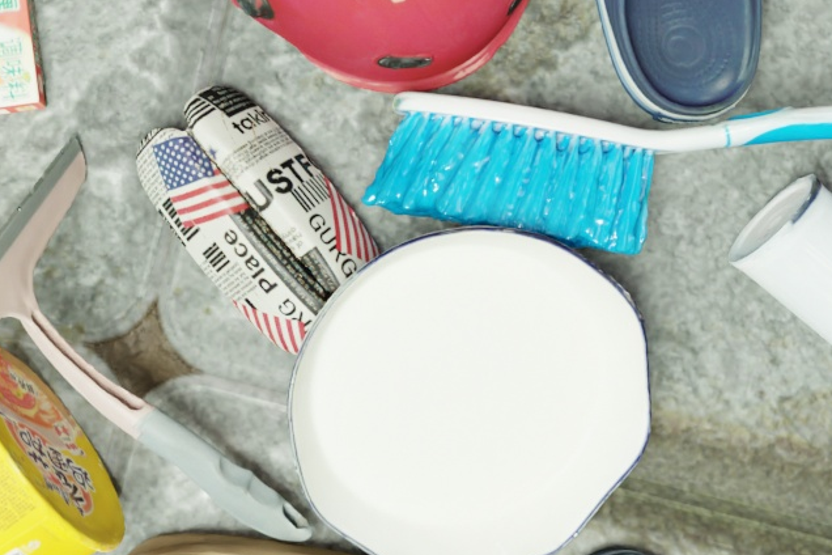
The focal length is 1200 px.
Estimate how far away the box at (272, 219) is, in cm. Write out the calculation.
Opposite edges: (147, 133), (314, 319)
True size ≈ 14.9 cm
Apparent size = √((314 − 147)² + (319 − 133)²) = 250 px
Depth = focal length × true size / apparent size = 1200 × 14.9 / 250 = 71.5 cm
